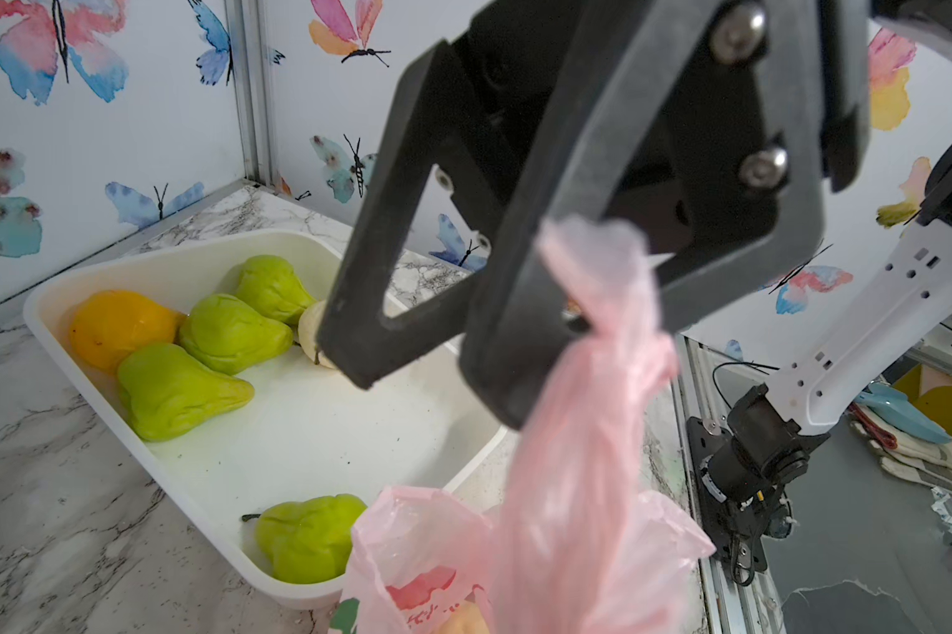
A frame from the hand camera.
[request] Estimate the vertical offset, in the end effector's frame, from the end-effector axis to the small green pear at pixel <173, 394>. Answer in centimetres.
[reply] 7.9 centimetres down
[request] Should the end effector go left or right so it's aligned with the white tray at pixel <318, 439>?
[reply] left
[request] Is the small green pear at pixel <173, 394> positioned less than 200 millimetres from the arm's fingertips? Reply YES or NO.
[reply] NO
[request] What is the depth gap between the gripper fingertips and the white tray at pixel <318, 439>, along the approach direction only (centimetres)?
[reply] about 26.6 centimetres
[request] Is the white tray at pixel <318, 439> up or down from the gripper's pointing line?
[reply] down
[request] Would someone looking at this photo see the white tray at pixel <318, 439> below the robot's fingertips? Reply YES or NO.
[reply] NO
